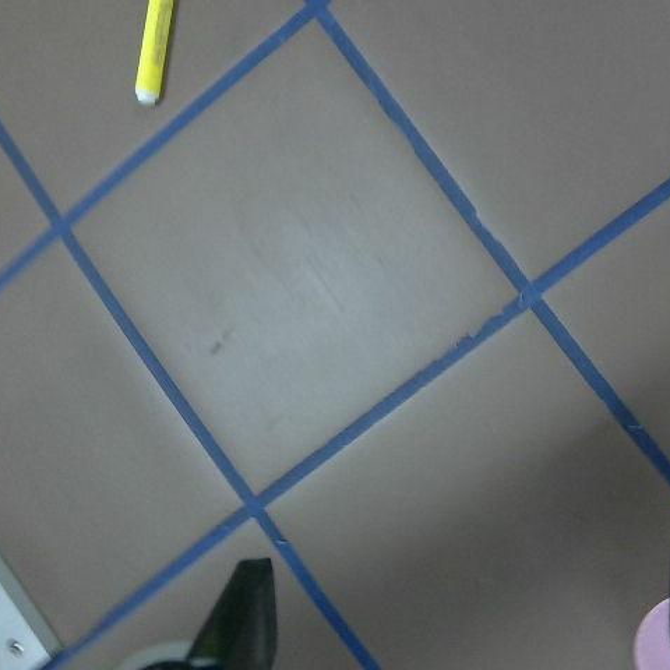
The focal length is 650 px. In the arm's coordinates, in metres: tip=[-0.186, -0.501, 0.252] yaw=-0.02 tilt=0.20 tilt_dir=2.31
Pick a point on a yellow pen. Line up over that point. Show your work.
Yellow pen: at (150, 80)
Where the gripper would land: (498, 437)
Offset right in the image ≈ -0.233 m
Offset up in the image ≈ 0.248 m
Image right, in the arm's axes = (cos(yaw), sin(yaw)) = (cos(-0.02), sin(-0.02)) = (1.000, -0.020)
Image up, in the arm's axes = (-sin(yaw), cos(yaw)) = (0.020, 1.000)
Move = offset right * image right + offset up * image up = -0.233 * (1.000, -0.020) + 0.248 * (0.020, 1.000) = (-0.228, 0.253) m
Target = tip + move = (-0.186, -0.501) + (-0.228, 0.253) = (-0.414, -0.248) m
Length of the move = sqrt((-0.228)^2 + 0.253^2) = 0.341 m
Lined up before moving (within 0.02 m)? 0.341 >= 0.02, so no
